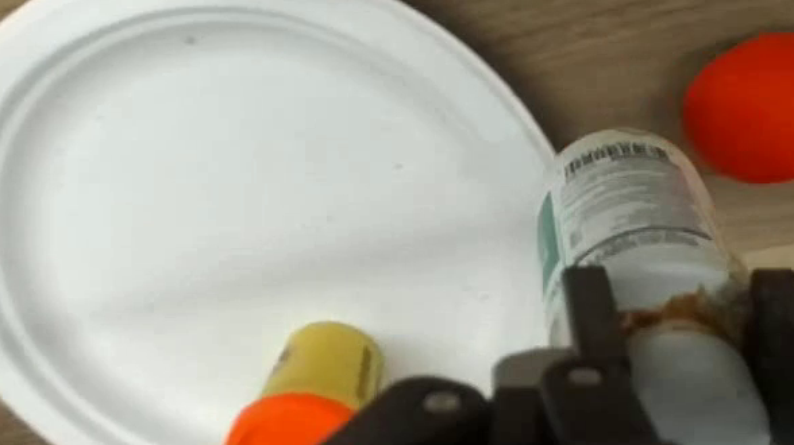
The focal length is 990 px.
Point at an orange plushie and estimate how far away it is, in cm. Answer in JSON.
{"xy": [769, 109], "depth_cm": 27.8}
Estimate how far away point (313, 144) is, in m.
0.323
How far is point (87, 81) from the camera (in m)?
0.308
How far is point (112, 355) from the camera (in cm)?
36.4
